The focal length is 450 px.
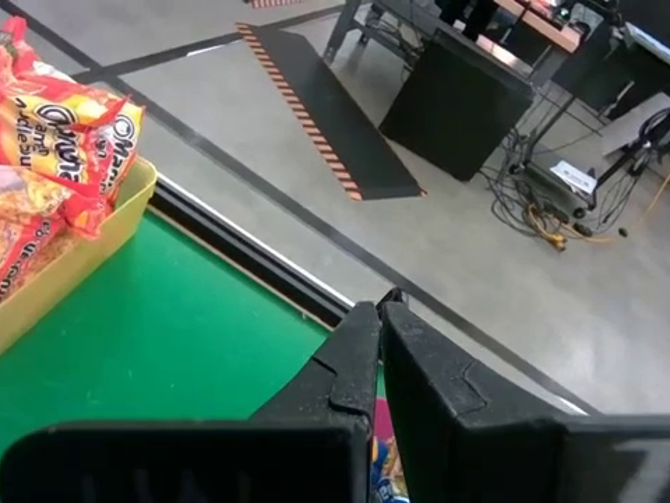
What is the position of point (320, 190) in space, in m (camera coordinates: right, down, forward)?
(-0.065, -0.271, 2.040)

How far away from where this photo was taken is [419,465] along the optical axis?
77 mm

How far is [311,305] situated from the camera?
0.429m

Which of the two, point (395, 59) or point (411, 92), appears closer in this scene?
point (411, 92)

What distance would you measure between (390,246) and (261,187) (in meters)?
0.599

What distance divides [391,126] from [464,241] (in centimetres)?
79.8

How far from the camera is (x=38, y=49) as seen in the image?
190.9 cm

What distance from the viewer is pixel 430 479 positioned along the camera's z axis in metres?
0.071

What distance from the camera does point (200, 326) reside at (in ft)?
1.237

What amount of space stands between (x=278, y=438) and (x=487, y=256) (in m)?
2.319

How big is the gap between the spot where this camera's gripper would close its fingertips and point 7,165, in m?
0.309

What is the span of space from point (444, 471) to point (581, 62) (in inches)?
126.37

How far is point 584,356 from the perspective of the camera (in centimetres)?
202.3

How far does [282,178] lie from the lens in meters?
1.989

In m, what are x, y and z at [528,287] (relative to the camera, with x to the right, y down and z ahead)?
(0.940, 0.173, 2.196)

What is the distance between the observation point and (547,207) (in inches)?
109.79

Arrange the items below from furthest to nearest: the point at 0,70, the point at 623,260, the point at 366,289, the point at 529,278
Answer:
the point at 623,260 → the point at 529,278 → the point at 366,289 → the point at 0,70

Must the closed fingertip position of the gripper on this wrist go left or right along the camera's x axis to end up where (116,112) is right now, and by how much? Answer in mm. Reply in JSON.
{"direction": "left", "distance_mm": 167}

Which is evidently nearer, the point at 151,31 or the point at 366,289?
the point at 366,289

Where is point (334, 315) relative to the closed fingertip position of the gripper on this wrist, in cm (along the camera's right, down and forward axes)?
(-1.3, 4.1, 31.7)

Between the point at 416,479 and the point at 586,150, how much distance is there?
3960mm

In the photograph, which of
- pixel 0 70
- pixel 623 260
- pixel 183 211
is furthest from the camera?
pixel 623 260

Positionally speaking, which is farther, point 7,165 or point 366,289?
point 366,289

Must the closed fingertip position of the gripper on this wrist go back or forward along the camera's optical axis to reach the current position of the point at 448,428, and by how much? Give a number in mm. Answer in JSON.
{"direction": "back", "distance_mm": 47}

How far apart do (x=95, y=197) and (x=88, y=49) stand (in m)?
2.148

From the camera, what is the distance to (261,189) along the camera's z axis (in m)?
1.885

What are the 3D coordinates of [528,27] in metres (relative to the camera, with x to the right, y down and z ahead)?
(0.992, -1.150, 2.294)
